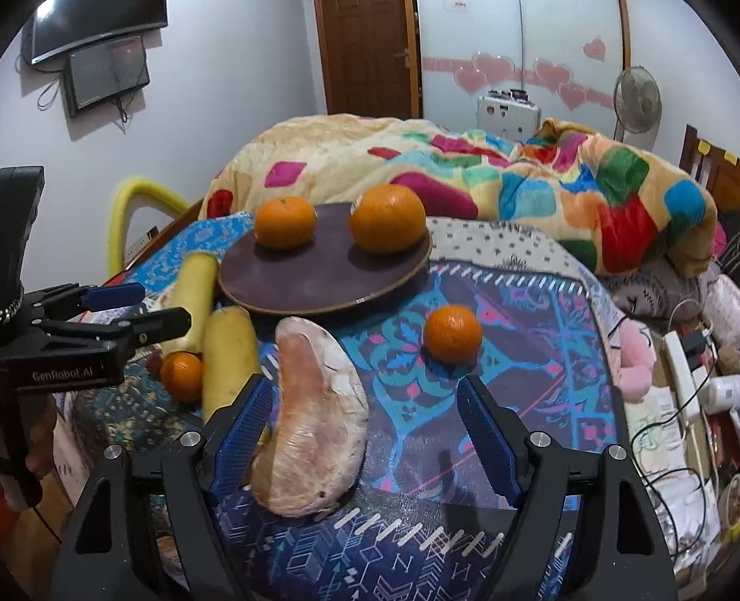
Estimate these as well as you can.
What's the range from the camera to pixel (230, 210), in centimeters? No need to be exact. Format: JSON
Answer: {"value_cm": 66}
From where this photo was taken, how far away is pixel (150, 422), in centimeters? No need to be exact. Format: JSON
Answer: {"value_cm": 14}
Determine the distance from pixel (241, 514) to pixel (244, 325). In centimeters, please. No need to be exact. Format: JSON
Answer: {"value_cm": 11}
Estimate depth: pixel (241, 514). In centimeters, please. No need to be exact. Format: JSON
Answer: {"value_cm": 11}
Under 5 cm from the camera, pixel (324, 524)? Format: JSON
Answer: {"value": false}
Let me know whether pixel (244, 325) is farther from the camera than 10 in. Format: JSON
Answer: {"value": false}
